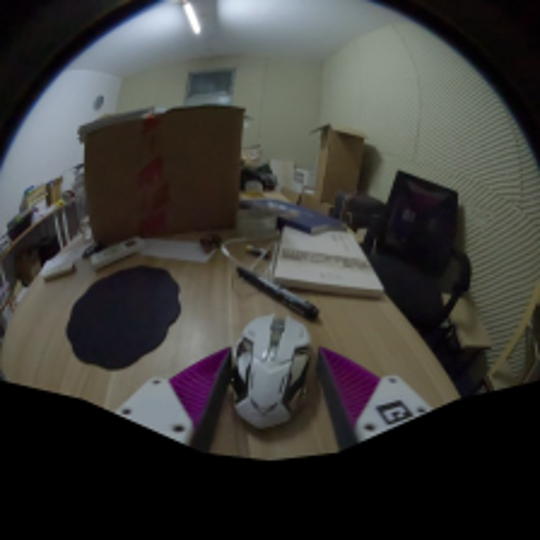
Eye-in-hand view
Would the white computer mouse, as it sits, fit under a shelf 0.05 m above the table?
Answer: Yes
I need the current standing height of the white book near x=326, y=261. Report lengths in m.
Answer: Approx. 0.017 m
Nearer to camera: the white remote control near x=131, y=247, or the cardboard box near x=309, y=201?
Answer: The white remote control
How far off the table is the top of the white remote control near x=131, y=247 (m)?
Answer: Approx. 0.016 m
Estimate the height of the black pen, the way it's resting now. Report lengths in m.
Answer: Approx. 0.016 m
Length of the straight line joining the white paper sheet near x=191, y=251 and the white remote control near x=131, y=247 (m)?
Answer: Approx. 0.141 m
